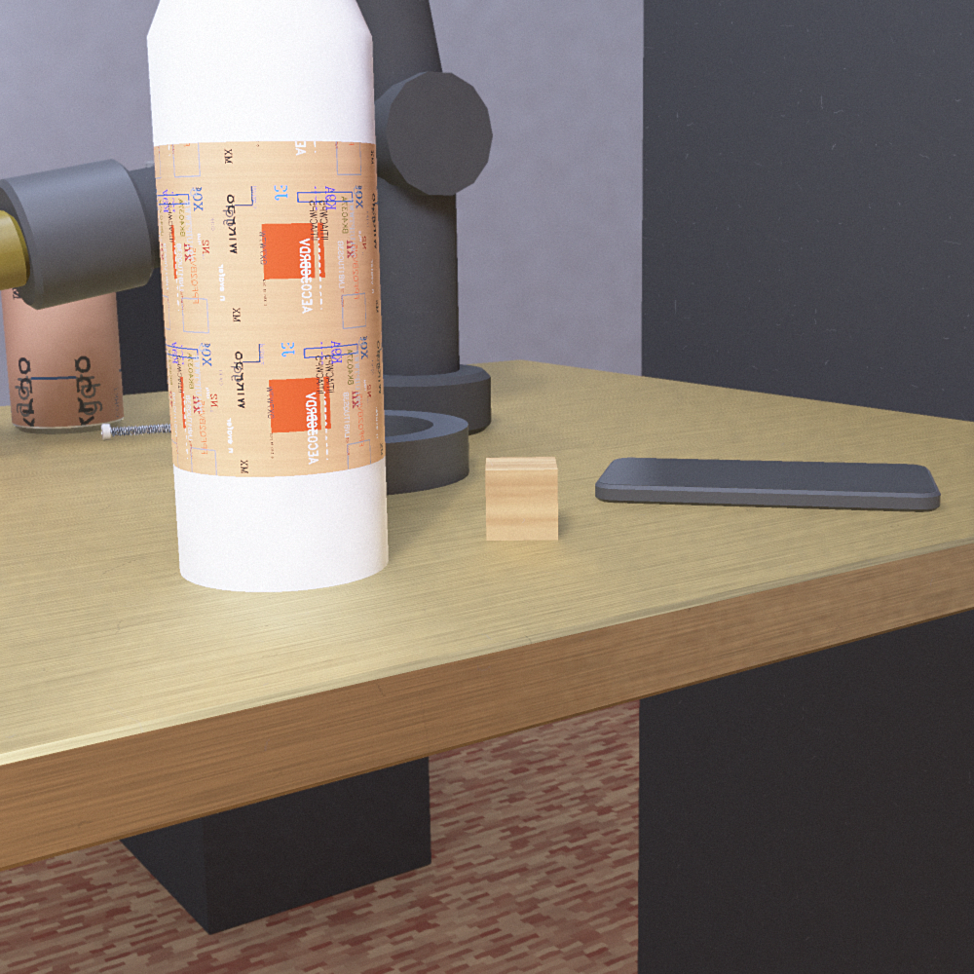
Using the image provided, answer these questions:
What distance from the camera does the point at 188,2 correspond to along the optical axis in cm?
44.5

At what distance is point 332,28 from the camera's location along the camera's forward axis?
450 mm

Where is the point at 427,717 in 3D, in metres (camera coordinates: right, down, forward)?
(-0.017, 0.067, 0.403)

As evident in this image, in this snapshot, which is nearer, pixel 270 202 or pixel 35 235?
pixel 270 202

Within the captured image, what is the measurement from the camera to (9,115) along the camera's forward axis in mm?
3443

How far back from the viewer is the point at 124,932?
6.769ft

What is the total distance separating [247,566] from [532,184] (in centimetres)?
365.4

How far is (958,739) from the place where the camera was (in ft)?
3.380

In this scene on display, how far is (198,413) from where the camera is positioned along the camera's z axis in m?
0.470

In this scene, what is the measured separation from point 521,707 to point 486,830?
2029 mm

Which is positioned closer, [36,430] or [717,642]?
[717,642]

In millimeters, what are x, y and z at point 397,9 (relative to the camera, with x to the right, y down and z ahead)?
(-48, -256, 743)

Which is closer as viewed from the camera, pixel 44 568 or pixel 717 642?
pixel 717 642

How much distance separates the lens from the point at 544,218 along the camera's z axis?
159.14 inches

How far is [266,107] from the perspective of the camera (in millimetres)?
444

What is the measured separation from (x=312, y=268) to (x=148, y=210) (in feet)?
0.888

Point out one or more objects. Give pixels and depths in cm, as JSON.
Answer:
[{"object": "block", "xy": [521, 499], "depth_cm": 53.9}, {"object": "phone", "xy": [769, 484], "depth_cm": 60.1}]

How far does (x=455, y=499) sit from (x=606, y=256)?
11.827 feet
